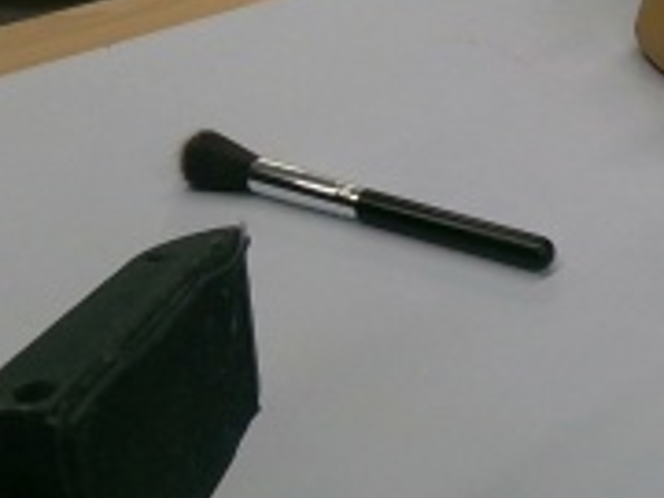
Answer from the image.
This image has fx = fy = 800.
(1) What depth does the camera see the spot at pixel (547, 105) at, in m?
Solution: 0.34 m
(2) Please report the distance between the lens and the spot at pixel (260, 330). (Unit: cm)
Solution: 27 cm
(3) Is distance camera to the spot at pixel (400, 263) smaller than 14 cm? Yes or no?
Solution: No
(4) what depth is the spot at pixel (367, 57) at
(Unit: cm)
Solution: 39 cm
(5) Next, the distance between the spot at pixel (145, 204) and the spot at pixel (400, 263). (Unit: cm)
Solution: 11 cm
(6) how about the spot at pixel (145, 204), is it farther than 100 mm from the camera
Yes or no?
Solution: Yes
